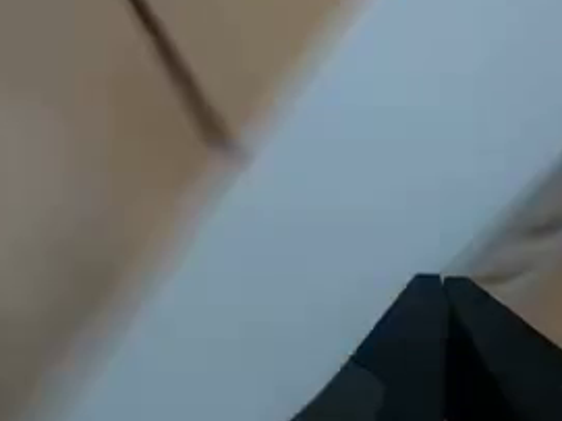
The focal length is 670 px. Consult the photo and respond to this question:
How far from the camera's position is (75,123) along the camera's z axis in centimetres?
27.7

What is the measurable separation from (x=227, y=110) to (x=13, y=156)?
0.123 metres

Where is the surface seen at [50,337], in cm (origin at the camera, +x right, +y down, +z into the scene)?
(-8.7, 4.8, 27.5)

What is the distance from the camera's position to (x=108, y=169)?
0.261 metres

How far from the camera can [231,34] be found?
0.743ft

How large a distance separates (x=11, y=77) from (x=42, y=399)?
0.448 ft

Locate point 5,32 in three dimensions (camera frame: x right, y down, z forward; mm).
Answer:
(-121, -80, 314)

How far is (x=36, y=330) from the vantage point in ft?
0.922

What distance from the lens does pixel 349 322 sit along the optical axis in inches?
6.86

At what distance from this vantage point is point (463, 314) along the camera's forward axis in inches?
3.31

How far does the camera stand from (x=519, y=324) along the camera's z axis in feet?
0.263

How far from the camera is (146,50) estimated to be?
254mm

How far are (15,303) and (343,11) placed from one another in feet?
0.606

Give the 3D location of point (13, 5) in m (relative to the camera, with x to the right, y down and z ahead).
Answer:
(-0.117, -0.091, 0.312)

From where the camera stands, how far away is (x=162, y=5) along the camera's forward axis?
250 mm
